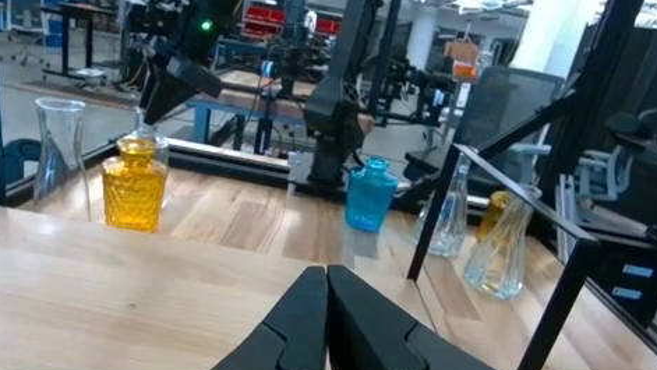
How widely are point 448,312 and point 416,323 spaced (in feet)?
1.444

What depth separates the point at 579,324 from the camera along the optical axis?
20.43 inches

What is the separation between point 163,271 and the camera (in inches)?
14.14

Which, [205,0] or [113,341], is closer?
[113,341]

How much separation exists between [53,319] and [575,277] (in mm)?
303

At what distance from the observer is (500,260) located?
1.842 feet

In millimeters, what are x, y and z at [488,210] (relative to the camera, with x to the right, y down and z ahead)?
(225, 37, 660)

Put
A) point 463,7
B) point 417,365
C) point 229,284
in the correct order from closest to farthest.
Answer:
point 417,365 < point 229,284 < point 463,7

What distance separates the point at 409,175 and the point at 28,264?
2.568 metres

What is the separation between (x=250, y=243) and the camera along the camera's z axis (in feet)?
1.787

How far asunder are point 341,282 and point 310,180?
0.679m

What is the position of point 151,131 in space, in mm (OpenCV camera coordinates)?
(-216, -64, 536)

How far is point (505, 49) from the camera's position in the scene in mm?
3798

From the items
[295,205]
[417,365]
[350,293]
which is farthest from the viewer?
[295,205]

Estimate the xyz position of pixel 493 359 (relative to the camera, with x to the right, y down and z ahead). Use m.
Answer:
(0.150, 0.160, 0.418)

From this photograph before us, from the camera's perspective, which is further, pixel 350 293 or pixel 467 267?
pixel 467 267

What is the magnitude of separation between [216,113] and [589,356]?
6.898 ft

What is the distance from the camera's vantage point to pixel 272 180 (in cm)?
78.3

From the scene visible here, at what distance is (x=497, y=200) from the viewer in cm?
63.4

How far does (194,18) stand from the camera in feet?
1.639

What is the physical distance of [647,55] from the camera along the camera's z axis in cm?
373.5

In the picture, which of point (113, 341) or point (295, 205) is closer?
point (113, 341)

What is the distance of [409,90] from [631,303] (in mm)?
1909
